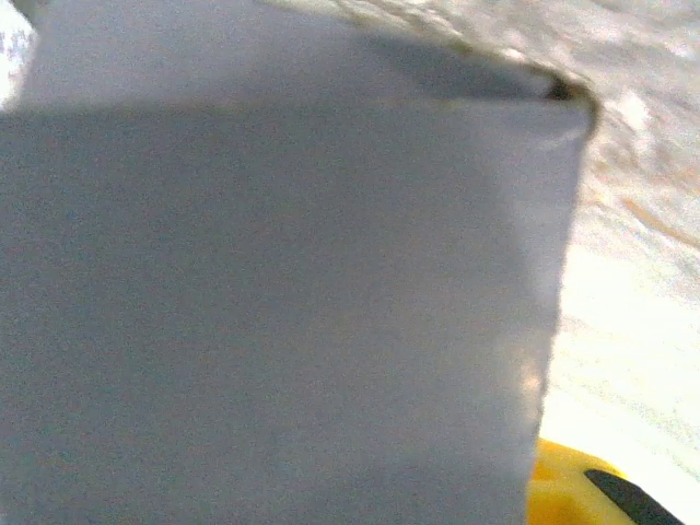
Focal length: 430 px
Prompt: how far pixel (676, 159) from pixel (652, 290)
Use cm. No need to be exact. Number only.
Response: 5

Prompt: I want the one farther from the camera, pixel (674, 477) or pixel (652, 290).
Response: pixel (674, 477)

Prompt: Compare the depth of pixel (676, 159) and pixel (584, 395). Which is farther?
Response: pixel (584, 395)

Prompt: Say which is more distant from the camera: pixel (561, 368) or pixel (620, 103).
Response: pixel (561, 368)

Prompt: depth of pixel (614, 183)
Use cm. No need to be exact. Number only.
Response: 11

